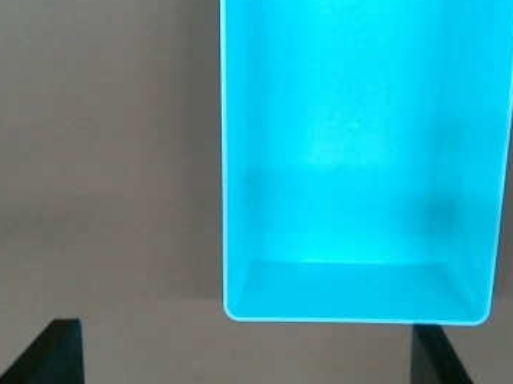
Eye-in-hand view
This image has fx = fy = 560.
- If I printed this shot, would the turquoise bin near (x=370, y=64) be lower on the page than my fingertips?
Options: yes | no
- no
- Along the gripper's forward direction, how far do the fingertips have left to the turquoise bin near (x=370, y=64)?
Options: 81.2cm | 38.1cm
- 38.1cm
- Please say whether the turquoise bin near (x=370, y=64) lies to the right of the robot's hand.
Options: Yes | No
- Yes
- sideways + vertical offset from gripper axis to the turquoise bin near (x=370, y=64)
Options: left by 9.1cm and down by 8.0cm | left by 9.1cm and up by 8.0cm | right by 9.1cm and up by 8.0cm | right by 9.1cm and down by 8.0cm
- right by 9.1cm and up by 8.0cm
